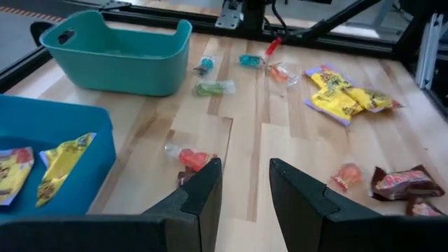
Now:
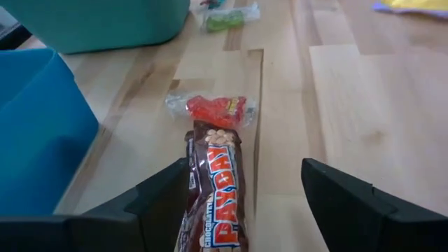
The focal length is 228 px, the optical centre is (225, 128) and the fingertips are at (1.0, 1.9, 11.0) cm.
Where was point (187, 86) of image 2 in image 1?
[179, 137]
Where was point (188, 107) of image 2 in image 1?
[181, 155]
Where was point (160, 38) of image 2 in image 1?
[163, 92]
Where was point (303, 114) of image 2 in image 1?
[249, 171]
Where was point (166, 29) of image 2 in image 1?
[168, 88]
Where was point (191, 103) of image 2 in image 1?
[183, 153]
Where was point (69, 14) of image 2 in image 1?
[101, 68]
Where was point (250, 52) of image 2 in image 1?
[224, 119]
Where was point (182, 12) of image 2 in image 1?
[181, 77]
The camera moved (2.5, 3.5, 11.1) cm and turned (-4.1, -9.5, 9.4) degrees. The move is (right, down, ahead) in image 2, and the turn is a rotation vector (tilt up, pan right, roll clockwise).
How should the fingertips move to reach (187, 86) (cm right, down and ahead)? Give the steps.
In image 1: (179, 137)
Lens distortion: small
Corrected for the turn = (179, 137) rotated by (4.1, 9.5, -9.4) degrees = (218, 125)
Disparity in y = 125 - 86 = 39 px
Pixels from centre = 125 - 128 = -3 px
Depth = (focal length × move down - pixels from centre × move ahead) / disparity = (228 × 3.5 - (-3) × 11.1) / 39 = (798 - (-33.3)) / 39 = 831.3 / 39 = 21.3 cm
Right of the camera = (x - centre x) × depth / focal length = (187 - 225) × 21.3 / 228 = -3.5 cm
Down from the camera = (y - centre y) × depth / focal length = (86 - 128) × 21.3 / 228 = -3.9 cm
Offset = (right, down, depth) - fingertips = (-3.5, -3.9, 21.3) - (1.0, 1.9, 11.0) = (-4.5, -5.8, 10.3) cm
Between the fingers? no
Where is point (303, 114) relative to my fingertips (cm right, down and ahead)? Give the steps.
In image 1: (249, 171)
Lens distortion: small
Corrected for the turn = (249, 171) rotated by (4.1, 9.5, -9.4) degrees = (293, 148)
Disparity in y = 148 - 114 = 34 px
Pixels from centre = 148 - 128 = 20 px
Depth = (focal length × move down - pixels from centre × move ahead) / disparity = (228 × 3.5 - 20 × 11.1) / 34 = (798 - 222) / 34 = 576 / 34 = 16.9 cm
Right of the camera = (x - centre x) × depth / focal length = (303 - 225) × 16.9 / 228 = 5.8 cm
Down from the camera = (y - centre y) × depth / focal length = (114 - 128) × 16.9 / 228 = -1.0 cm
Offset = (right, down, depth) - fingertips = (5.8, -1.0, 16.9) - (1.0, 1.9, 11.0) = (4.8, -2.9, 5.9) cm
Between the fingers? no
